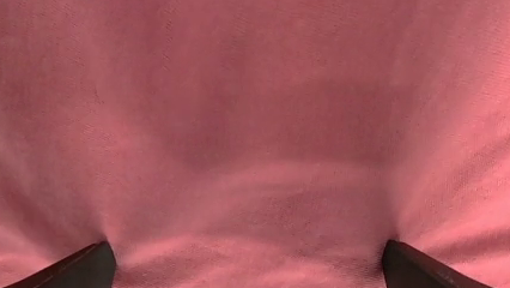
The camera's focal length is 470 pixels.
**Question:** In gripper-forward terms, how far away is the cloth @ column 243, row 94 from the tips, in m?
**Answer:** 0.006m

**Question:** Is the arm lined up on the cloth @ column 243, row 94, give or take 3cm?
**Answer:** No

